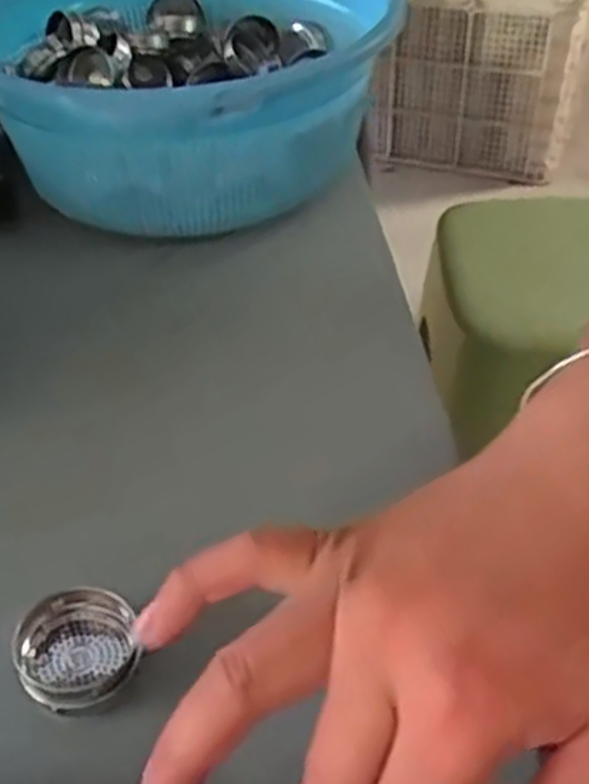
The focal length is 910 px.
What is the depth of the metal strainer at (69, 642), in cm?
33.7
